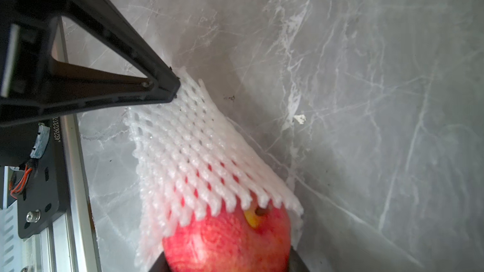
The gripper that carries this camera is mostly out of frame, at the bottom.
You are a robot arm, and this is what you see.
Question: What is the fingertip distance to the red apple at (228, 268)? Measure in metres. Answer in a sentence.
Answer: The Euclidean distance from the gripper fingertips to the red apple at (228, 268) is 0.017 metres.

